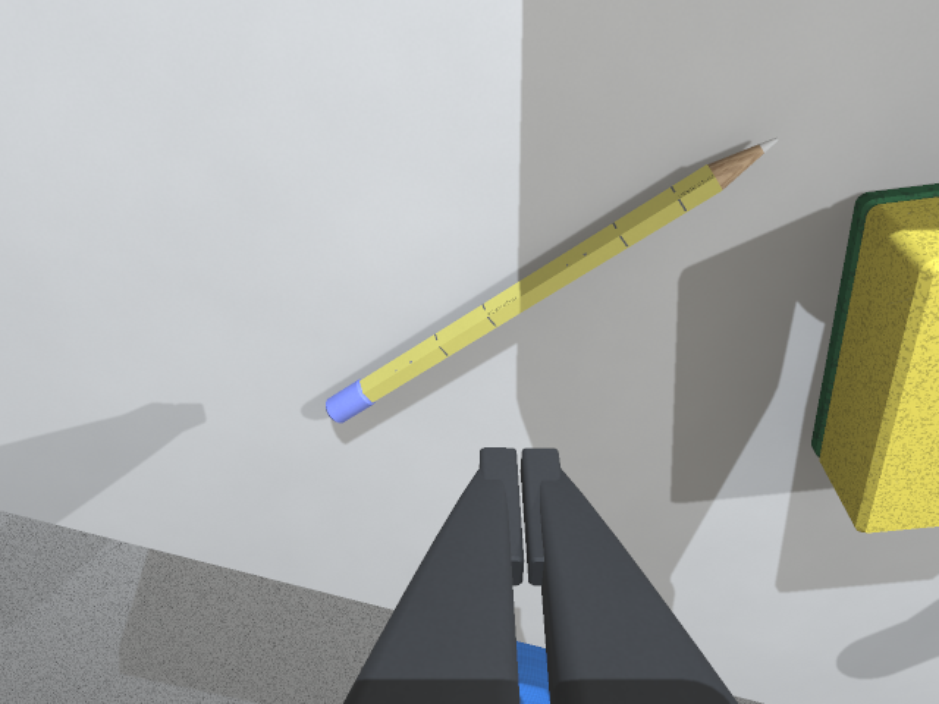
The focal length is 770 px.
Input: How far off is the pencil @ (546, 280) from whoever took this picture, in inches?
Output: 7.8in
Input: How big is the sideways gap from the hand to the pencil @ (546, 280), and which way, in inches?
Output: right by 0.4in
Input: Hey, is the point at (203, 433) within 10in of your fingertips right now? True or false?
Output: true
